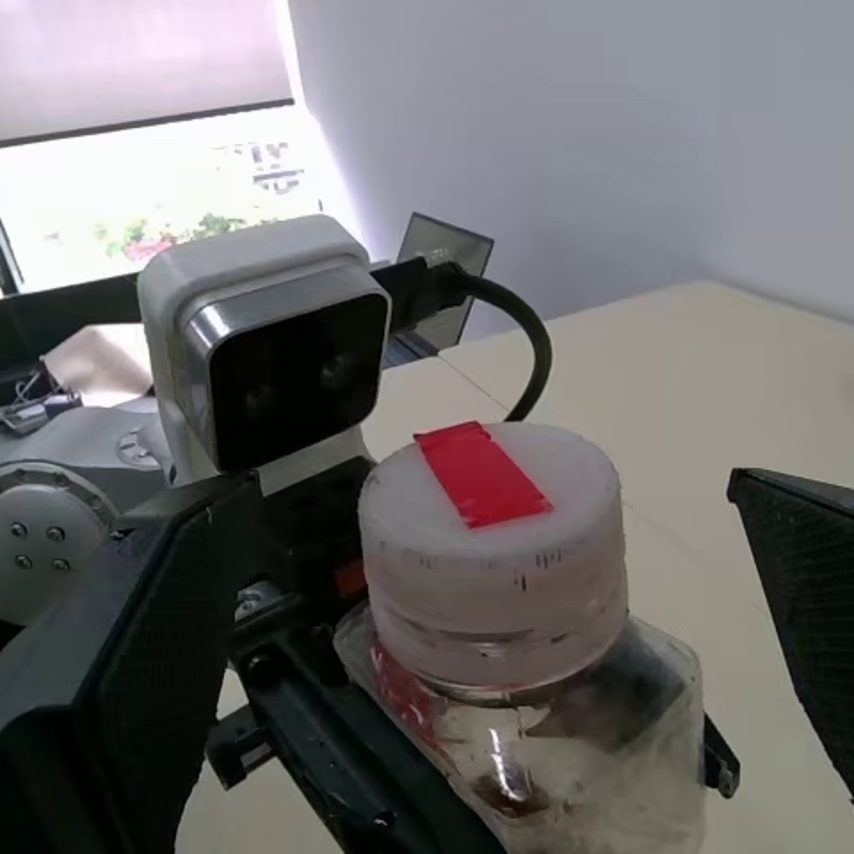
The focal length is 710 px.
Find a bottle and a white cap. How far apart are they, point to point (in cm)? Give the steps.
Bottle: pixel (554, 707), depth ≈ 10.2 cm
White cap: pixel (502, 605), depth ≈ 9.1 cm
Offset in the image plane ≈ 2.0 cm
Depth offset = 10.2 − 9.1 = 1.1 cm
Distance = √(offset in the image plane² + depth offset²) = √(2.0² + 1.1²) = 2.3 cm
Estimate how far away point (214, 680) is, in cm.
8.2
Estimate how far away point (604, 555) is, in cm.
9.6
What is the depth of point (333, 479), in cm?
17.7
